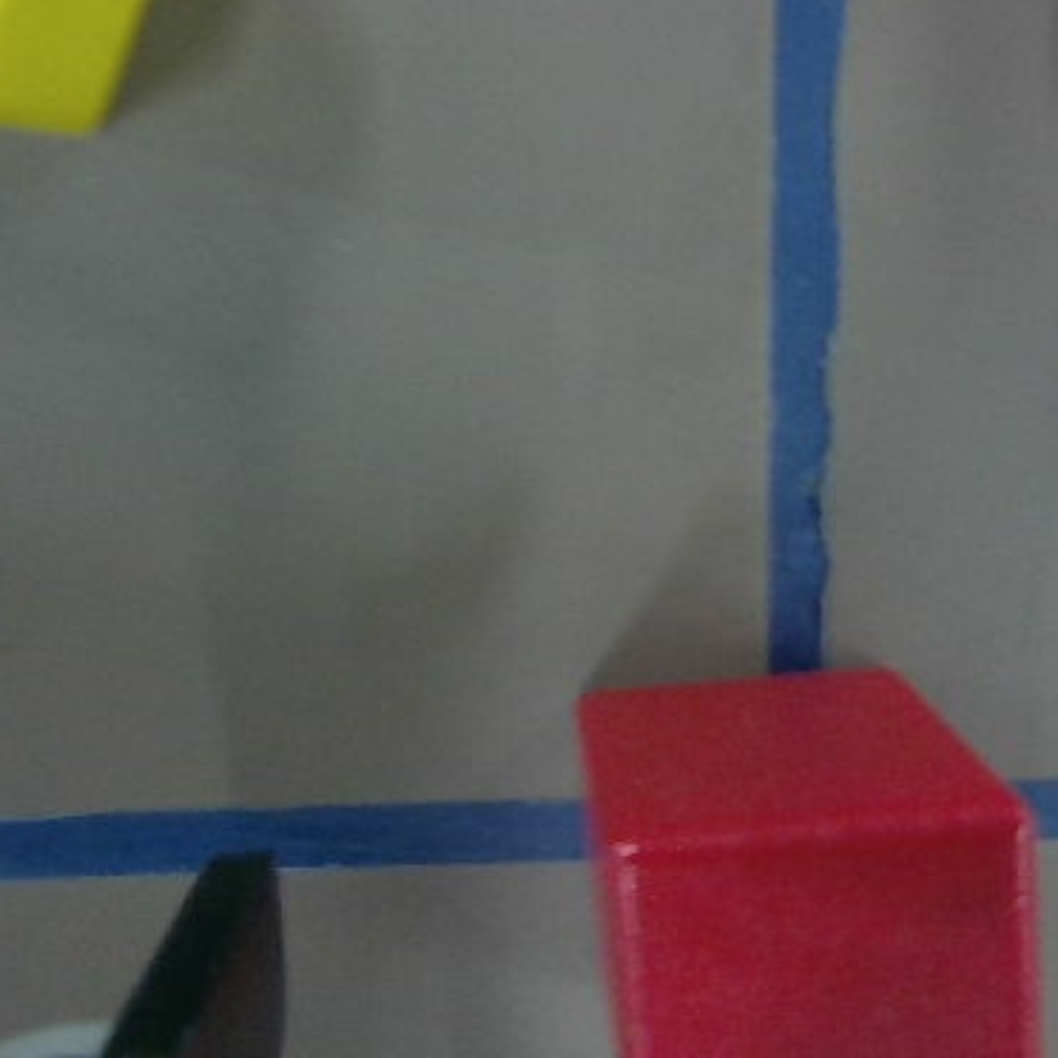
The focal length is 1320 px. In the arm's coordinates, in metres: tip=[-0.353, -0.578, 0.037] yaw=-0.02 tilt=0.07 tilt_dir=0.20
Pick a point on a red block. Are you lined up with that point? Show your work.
Red block: at (820, 874)
Spot straight below the gripper: (673, 876)
Gap right in the image ≈ 0.017 m
Gap up in the image ≈ 0.002 m
Image right, in the arm's axes = (cos(yaw), sin(yaw)) = (cos(-0.02), sin(-0.02)) = (1.000, -0.020)
Image up, in the arm's axes = (-sin(yaw), cos(yaw)) = (0.020, 1.000)
Move = gap right * image right + gap up * image up = 0.017 * (1.000, -0.020) + 0.002 * (0.020, 1.000) = (0.017, 0.002) m
Goal = tip + move = (-0.353, -0.578) + (0.017, 0.002) = (-0.336, -0.576) m
Length of the move = sqrt(0.017^2 + 0.002^2) = 0.017 m
Lined up (within 0.02 m)? 0.017 < 0.02, so yes
